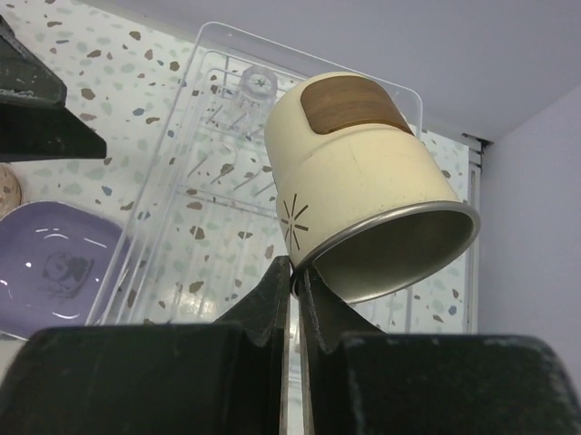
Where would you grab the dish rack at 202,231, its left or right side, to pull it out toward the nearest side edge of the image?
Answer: Left
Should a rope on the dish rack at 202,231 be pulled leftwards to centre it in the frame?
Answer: No
